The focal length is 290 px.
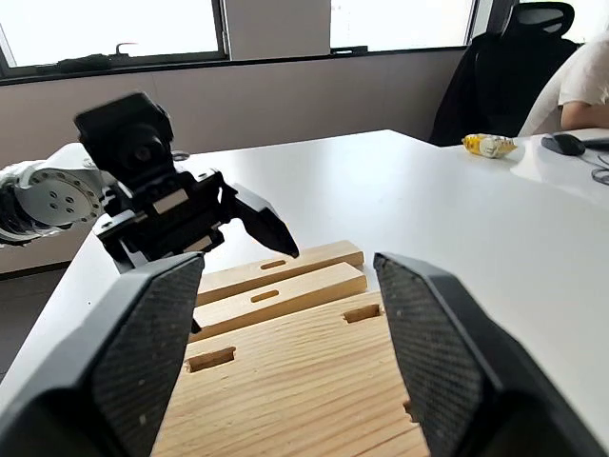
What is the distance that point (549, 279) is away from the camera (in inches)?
12.40

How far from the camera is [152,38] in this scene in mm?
1178

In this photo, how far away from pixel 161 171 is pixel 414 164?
56.2 centimetres

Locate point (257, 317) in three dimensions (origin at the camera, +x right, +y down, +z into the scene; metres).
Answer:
(-0.039, 0.067, 0.267)

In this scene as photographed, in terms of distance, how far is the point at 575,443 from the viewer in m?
0.04

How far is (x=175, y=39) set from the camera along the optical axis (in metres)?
1.20

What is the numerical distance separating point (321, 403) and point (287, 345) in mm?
53

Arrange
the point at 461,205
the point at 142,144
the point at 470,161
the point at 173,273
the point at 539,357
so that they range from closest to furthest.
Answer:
1. the point at 173,273
2. the point at 142,144
3. the point at 539,357
4. the point at 461,205
5. the point at 470,161

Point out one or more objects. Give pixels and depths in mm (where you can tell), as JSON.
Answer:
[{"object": "window strip", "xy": [115, 29]}, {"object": "computer mouse", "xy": [567, 144], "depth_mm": 655}]

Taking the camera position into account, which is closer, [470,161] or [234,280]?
[234,280]

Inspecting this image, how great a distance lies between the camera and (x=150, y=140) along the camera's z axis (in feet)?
0.63

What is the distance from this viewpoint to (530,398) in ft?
0.16

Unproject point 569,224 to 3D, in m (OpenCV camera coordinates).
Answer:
(0.379, -0.029, 0.403)

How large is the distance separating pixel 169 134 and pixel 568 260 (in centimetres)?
44.0

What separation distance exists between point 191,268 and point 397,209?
16.57 inches

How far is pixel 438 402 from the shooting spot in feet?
0.22

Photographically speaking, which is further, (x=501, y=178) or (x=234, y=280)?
(x=501, y=178)

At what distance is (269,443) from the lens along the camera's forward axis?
0.18m
